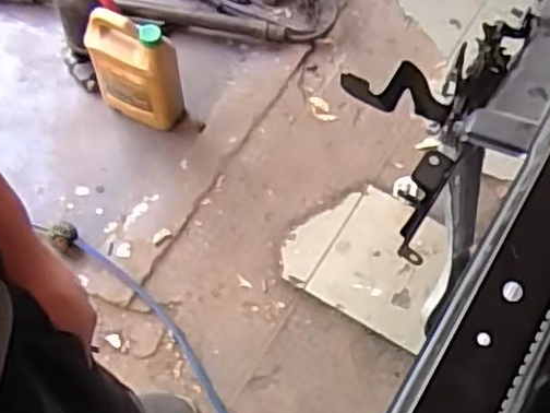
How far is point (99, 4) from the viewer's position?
5.200 ft

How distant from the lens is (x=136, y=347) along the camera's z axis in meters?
1.537

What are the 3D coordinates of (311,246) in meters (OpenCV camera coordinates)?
(0.081, 0.089, 1.621)

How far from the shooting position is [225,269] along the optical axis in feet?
5.218

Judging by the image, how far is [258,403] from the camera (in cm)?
148.1

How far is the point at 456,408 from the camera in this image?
44.8 centimetres

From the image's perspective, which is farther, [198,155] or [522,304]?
[198,155]

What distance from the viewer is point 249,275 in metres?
1.588

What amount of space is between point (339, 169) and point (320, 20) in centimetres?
39.8

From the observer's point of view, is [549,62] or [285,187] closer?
[549,62]

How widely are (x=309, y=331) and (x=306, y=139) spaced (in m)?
0.462

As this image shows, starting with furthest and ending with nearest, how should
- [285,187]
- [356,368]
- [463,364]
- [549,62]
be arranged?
[285,187]
[356,368]
[549,62]
[463,364]

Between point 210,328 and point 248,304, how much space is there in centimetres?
9.5

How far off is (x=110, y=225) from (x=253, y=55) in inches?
21.14

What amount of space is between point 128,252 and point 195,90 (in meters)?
0.427

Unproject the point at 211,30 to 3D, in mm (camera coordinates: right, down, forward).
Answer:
(-152, -420, 1825)

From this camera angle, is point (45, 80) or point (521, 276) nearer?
point (521, 276)

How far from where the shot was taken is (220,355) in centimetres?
152.3

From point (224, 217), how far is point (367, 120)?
0.408 metres

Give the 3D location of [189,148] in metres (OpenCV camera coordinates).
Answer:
(-0.195, -0.131, 1.714)

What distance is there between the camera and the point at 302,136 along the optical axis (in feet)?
5.690

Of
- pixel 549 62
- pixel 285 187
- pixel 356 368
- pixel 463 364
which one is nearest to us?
pixel 463 364

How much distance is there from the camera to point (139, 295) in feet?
5.133
